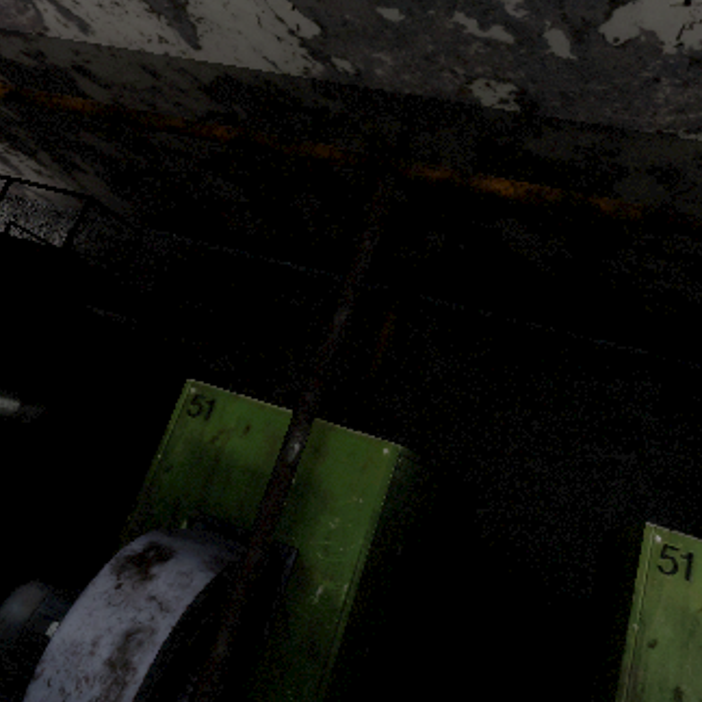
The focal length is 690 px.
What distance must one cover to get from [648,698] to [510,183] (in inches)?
140

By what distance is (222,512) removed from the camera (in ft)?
20.1

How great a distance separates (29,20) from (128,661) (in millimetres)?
8636

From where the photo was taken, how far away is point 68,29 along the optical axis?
365 inches

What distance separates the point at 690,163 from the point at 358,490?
508cm

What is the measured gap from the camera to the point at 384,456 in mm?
5834

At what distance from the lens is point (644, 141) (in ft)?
23.3

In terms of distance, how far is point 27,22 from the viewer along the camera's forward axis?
952 cm

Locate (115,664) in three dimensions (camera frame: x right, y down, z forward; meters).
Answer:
(-1.28, 1.68, 4.50)

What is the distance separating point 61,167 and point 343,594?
552 inches

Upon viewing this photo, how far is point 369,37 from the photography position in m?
7.00

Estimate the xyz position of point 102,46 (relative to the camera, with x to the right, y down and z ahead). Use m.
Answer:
(-3.43, -4.29, 9.43)

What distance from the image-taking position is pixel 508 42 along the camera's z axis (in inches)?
246

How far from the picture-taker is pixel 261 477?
20.0ft

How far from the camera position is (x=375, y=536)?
580 cm

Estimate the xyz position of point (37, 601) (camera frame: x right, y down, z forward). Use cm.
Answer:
(-208, 161, 542)
